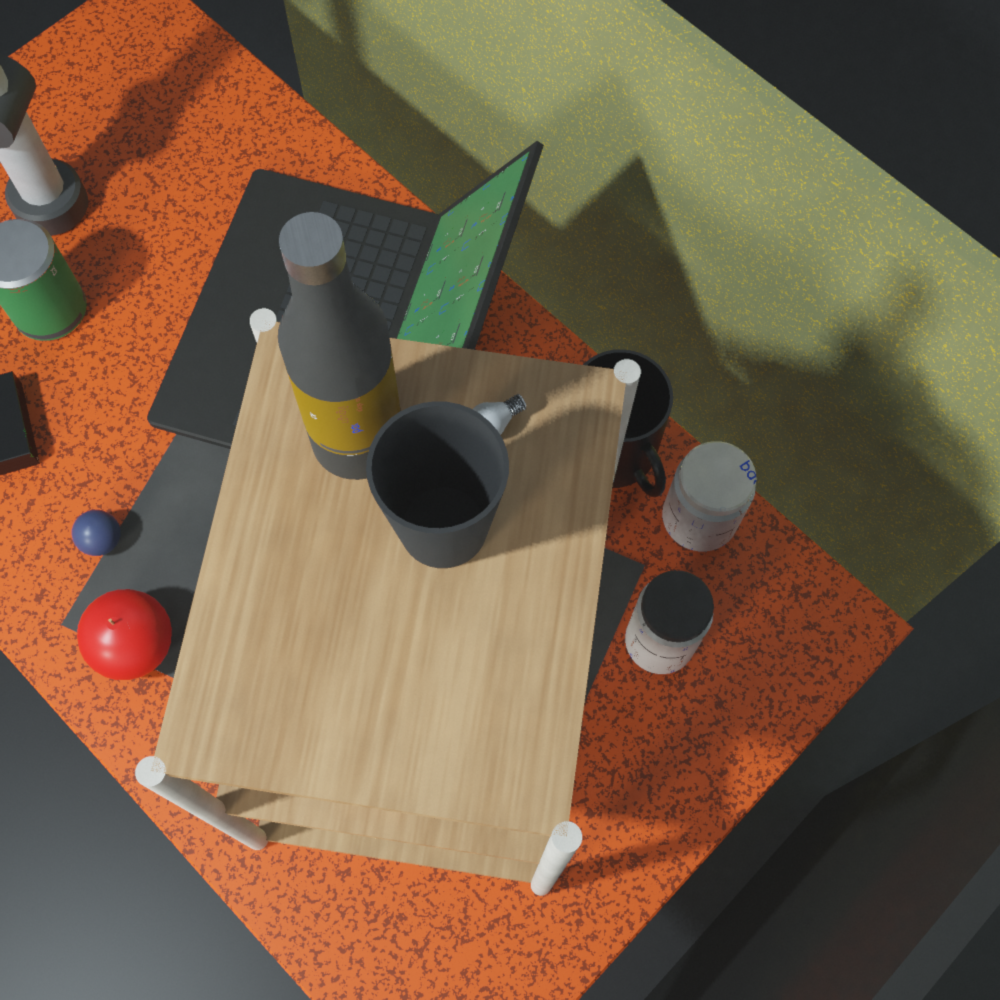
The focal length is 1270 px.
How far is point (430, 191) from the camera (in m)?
1.749
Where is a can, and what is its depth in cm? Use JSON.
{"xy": [37, 282], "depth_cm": 116.3}
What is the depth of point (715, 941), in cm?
150.0
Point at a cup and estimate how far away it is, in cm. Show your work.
Position in the image: (438, 480)
Edge pixels: (406, 549), (461, 405)
Span in pixels = √((461 - 406)² + (549 - 405)²) = 154 px
Real span ≈ 9.1 cm
Distance = focal length × real span / span in pixels = 1270 × 9.1 / 154 = 75.0 cm
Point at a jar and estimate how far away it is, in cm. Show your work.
Position in the image: (669, 621)
Edge pixels: (637, 602), (700, 640)
Span in pixels = √((700 - 637)² + (640 - 602)²) = 74 px
Real span ≈ 6.1 cm
Distance = focal length × real span / span in pixels = 1270 × 6.1 / 74 = 104.7 cm
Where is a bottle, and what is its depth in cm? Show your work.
Position in the image: (334, 348)
Edge pixels: (284, 361), (387, 329)
Span in pixels = √((387 - 284)² + (361 - 329)²) = 108 px
Real span ≈ 5.8 cm
Distance = focal length × real span / span in pixels = 1270 × 5.8 / 108 = 68.2 cm
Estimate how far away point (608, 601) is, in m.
1.162
